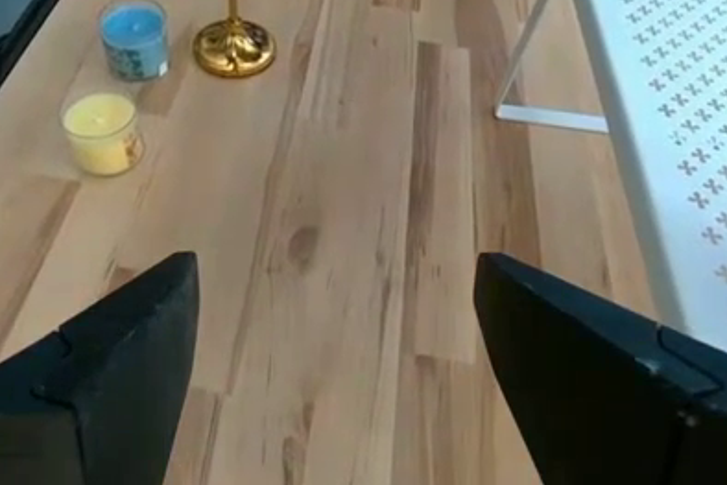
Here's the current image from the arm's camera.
**Question:** From the camera's own point of view, is the tall brass candle stick holder at (233,41) toward its left or right? Format: JSON
**Answer:** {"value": "left"}

**Question:** Which way, left or right, should the robot turn its wrist to bring the tall brass candle stick holder at (233,41) to the middle of the picture? Format: JSON
**Answer:** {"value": "left"}

